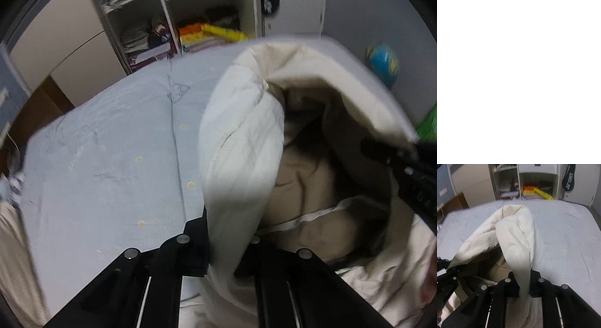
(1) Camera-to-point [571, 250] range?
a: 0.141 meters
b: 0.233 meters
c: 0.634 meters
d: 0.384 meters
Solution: b
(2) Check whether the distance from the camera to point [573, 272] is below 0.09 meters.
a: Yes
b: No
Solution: b
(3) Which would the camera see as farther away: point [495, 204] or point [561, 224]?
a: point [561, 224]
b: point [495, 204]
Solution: b
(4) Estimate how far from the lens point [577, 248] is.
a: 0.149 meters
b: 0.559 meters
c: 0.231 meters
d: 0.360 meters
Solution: c
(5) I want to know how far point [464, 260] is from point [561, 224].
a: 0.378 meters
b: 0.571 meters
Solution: a
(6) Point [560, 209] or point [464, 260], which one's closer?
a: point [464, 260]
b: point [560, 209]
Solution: a
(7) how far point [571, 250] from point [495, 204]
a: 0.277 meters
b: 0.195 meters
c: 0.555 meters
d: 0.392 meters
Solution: c
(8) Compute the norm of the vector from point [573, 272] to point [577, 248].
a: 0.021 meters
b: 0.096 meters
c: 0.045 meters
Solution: b
